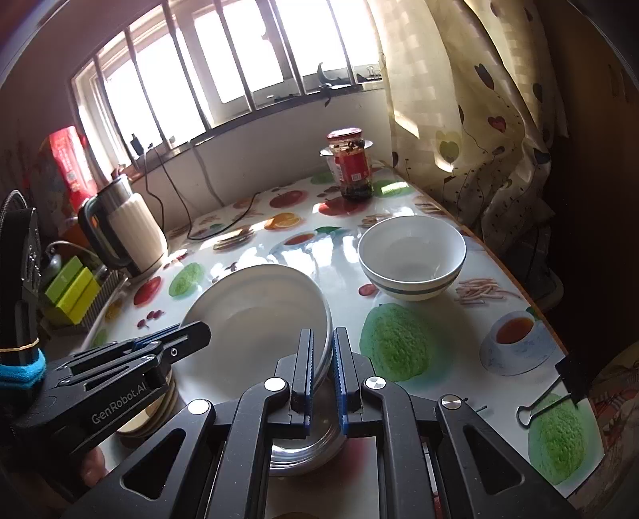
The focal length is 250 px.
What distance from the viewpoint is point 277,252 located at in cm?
39.5

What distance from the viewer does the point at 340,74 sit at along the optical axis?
0.53m

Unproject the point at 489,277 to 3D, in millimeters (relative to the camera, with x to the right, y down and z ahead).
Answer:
(199, 7, 238)

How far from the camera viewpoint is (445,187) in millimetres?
499

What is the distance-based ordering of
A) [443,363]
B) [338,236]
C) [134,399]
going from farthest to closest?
[338,236], [443,363], [134,399]

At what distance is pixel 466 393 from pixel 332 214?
0.36 metres

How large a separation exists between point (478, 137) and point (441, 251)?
403mm

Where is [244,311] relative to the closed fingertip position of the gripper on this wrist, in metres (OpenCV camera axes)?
(-0.052, -0.009, 0.030)

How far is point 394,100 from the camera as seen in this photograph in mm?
459

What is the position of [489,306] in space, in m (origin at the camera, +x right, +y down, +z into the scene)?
(0.181, 0.037, 0.213)

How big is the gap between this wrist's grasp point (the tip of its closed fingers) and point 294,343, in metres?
0.03

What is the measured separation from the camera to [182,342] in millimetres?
128

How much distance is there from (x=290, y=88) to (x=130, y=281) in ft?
2.19

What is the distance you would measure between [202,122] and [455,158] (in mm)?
650

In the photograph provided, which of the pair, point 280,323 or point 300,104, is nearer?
point 280,323

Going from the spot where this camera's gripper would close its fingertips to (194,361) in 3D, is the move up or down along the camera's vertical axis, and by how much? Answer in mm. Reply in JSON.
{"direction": "down", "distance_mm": 23}

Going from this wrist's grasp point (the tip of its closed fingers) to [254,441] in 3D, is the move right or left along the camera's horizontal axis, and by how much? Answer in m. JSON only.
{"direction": "left", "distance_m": 0.018}

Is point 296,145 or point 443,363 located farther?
point 296,145

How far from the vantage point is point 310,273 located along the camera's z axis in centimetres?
33.5

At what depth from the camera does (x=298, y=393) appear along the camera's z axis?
2.87 inches

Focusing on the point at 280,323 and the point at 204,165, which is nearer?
the point at 280,323

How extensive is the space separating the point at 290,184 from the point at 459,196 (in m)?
0.43

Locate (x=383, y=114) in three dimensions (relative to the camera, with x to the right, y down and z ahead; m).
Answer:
(0.178, -0.436, 0.565)

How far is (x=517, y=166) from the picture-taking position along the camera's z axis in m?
0.38

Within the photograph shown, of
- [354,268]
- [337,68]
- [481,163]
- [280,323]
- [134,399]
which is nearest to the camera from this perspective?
[134,399]

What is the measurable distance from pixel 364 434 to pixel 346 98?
0.70 meters

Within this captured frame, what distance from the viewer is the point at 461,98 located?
0.39 meters
